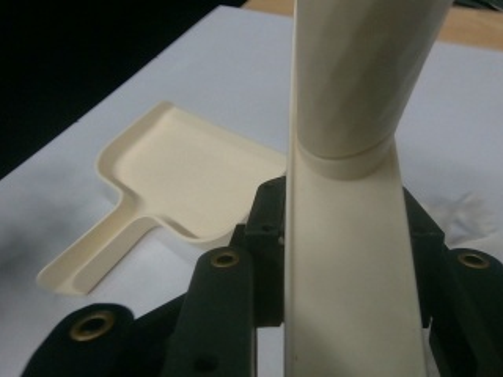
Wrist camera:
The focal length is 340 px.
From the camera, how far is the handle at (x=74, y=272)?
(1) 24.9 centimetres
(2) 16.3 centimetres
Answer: 1
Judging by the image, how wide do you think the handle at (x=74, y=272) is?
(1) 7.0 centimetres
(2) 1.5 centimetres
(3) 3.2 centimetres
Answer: 3
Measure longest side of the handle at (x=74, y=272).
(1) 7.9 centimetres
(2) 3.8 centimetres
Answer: 1
